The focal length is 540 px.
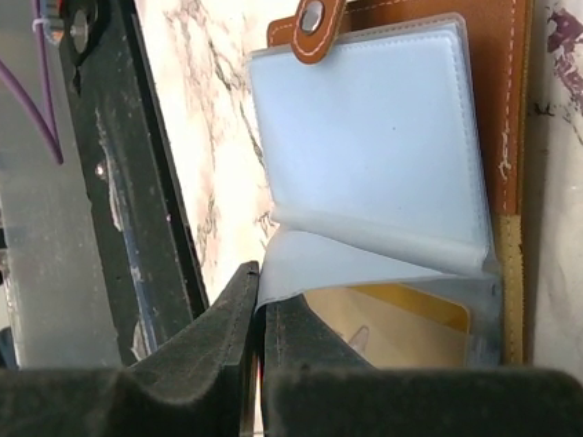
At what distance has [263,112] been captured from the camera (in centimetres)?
18.5

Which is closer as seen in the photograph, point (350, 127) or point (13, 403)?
point (13, 403)

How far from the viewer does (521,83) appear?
0.415 feet

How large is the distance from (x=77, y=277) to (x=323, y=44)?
0.386 metres

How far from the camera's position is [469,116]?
0.422ft

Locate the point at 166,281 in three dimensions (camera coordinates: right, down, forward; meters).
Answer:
(-0.076, 0.038, 0.327)

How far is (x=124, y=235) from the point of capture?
36.3 centimetres

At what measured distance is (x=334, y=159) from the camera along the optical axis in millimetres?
167

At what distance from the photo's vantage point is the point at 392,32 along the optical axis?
0.138m

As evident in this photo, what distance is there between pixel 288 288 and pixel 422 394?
0.312 ft

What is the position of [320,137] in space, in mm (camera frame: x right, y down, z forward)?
(9, -25, 168)

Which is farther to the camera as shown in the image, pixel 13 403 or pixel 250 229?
pixel 250 229

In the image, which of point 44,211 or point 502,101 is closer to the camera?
point 502,101

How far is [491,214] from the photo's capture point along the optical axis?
0.136 metres

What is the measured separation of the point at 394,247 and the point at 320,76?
0.055 metres

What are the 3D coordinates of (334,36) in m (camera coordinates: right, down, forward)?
(0.012, -0.051, 0.149)

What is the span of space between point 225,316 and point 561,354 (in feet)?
0.282

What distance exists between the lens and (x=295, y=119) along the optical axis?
17.4 cm

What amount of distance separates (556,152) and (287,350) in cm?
8.6

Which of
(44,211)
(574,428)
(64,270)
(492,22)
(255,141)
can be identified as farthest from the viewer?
(44,211)

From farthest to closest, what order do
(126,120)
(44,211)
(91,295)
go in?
(44,211), (91,295), (126,120)

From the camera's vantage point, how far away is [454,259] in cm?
14.1

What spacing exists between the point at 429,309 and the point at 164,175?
0.216m
